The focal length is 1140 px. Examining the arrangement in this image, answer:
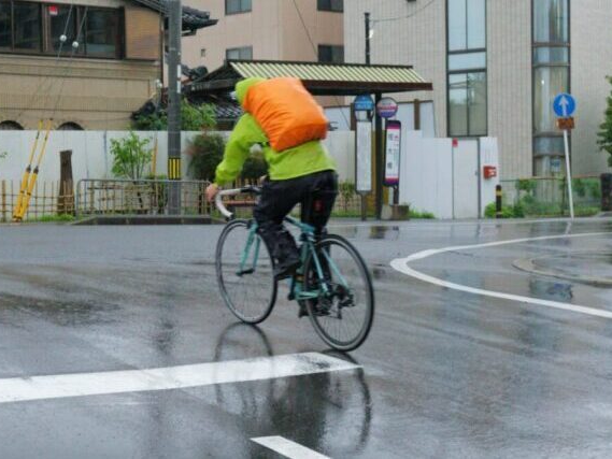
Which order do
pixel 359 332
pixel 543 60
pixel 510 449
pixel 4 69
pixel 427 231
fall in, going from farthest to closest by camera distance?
1. pixel 543 60
2. pixel 4 69
3. pixel 427 231
4. pixel 359 332
5. pixel 510 449

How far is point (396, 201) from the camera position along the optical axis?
99.6ft

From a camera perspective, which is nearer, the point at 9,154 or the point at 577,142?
the point at 9,154

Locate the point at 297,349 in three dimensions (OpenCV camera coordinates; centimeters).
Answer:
(-5, 74, 703)

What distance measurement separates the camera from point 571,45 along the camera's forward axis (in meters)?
43.1

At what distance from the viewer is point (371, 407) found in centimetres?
547

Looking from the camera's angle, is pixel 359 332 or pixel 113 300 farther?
pixel 113 300

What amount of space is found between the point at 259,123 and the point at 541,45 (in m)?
37.3

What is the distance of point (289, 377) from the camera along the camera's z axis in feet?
20.2

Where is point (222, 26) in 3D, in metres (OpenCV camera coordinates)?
(-3.84, -9.31, 52.04)

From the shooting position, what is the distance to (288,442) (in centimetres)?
482

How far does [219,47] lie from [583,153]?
17647 mm

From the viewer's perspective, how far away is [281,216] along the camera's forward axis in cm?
755

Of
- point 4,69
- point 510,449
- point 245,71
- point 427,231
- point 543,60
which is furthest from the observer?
point 543,60

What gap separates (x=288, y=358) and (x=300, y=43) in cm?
4452

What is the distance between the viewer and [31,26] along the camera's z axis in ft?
111

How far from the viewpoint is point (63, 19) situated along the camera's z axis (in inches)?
1349

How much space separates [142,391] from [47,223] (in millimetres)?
18195

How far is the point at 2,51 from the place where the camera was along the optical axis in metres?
33.3

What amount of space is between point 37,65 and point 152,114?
3.79 meters

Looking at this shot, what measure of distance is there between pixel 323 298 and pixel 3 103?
28374mm

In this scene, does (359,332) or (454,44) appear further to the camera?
(454,44)

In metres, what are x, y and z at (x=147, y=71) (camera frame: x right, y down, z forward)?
(-5.10, -5.10, 36.59)
